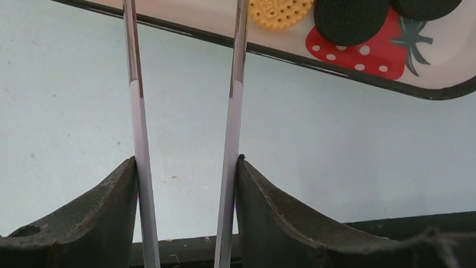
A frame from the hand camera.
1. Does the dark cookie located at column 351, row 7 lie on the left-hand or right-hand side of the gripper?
right
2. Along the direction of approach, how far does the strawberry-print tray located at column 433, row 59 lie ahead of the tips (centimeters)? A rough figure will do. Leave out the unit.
10
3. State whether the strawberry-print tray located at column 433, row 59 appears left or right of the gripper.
right
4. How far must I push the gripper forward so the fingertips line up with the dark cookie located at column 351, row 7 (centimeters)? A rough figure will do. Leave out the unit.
12
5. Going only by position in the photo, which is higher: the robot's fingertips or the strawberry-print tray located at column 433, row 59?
the strawberry-print tray located at column 433, row 59
